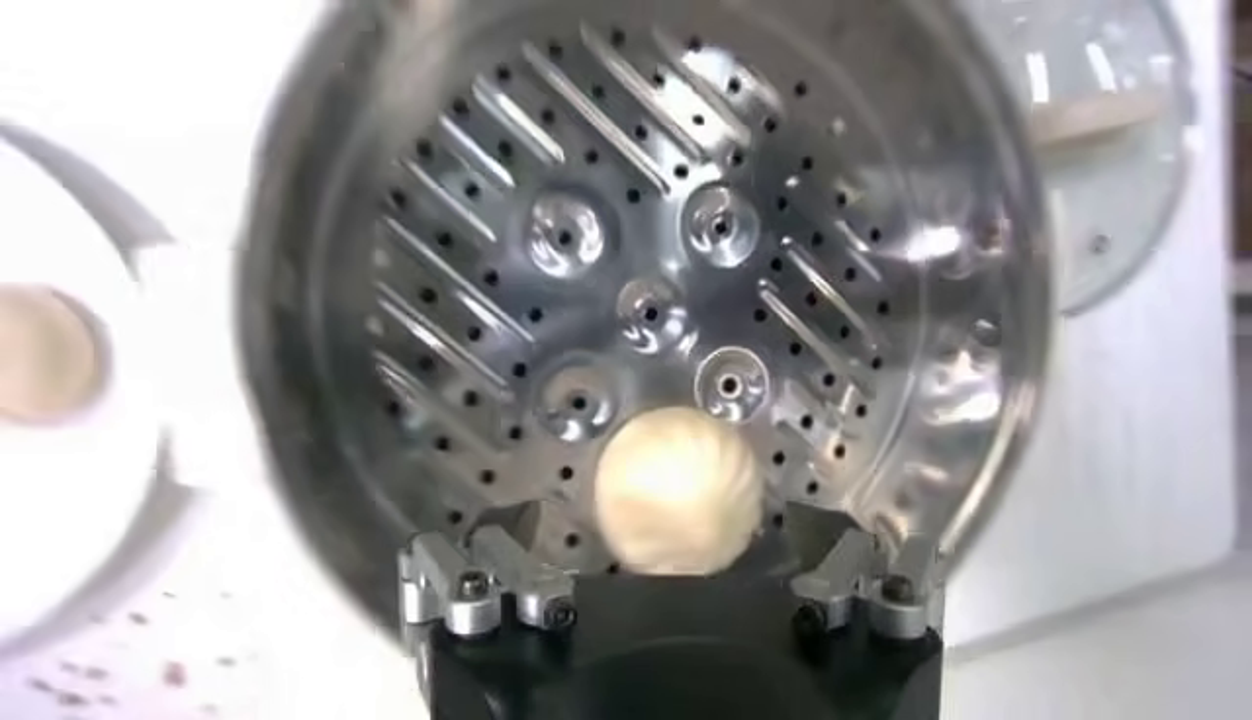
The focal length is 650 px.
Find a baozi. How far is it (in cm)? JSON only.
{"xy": [675, 490], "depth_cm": 26.5}
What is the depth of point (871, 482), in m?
0.315
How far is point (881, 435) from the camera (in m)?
0.322
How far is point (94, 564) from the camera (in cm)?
35.9
